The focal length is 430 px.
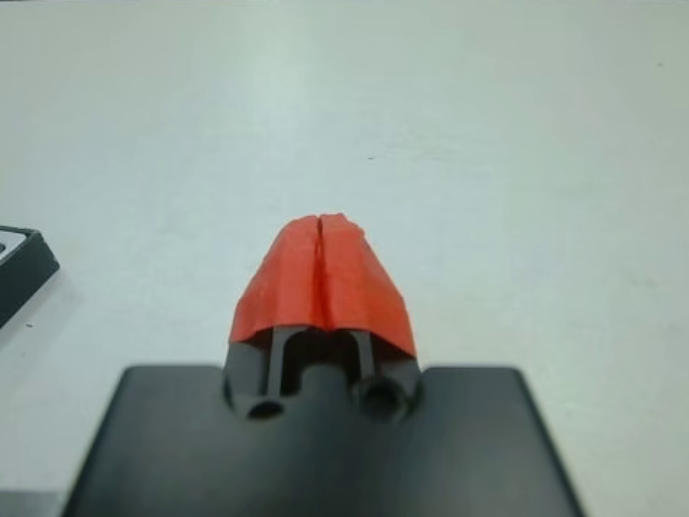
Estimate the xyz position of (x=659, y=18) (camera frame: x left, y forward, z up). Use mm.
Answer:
(-358, 512, 274)

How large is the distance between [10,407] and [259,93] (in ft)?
0.966

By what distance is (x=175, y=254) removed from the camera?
194 millimetres

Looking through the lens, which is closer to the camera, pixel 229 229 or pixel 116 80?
pixel 229 229

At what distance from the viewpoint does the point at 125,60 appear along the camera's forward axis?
0.439 m

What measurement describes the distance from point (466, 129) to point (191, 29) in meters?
0.402

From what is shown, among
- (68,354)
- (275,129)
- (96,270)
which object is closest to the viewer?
(68,354)

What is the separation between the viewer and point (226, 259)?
0.624ft

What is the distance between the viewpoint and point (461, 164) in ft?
0.845

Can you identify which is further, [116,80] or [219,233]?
[116,80]

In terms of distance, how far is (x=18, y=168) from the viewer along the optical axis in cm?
26.0

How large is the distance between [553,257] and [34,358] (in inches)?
8.25

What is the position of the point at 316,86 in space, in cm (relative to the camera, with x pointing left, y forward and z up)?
(2.4, 36.8, 14.6)

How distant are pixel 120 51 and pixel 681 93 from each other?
1.722 feet

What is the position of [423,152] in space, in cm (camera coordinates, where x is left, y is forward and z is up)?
(-4.8, 27.0, 6.5)

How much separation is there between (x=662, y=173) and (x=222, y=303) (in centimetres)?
24.6

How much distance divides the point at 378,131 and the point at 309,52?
199 millimetres

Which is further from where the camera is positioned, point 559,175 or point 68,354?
point 559,175

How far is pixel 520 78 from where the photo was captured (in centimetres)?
37.1

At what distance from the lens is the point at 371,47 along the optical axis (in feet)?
1.477

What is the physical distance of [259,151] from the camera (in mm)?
275

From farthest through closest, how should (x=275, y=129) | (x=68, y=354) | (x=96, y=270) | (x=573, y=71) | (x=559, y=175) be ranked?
(x=573, y=71)
(x=275, y=129)
(x=559, y=175)
(x=96, y=270)
(x=68, y=354)

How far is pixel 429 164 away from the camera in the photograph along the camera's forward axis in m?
0.258
